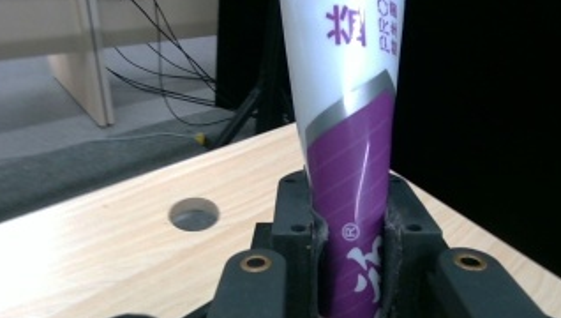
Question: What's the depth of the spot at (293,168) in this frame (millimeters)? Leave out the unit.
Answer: 474

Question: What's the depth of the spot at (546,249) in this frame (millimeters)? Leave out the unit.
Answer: 755

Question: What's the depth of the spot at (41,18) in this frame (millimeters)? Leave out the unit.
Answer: 1298

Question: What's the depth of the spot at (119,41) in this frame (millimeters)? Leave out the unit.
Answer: 1473

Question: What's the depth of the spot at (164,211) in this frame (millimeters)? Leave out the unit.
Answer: 387

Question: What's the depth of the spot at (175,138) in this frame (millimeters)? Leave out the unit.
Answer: 1587

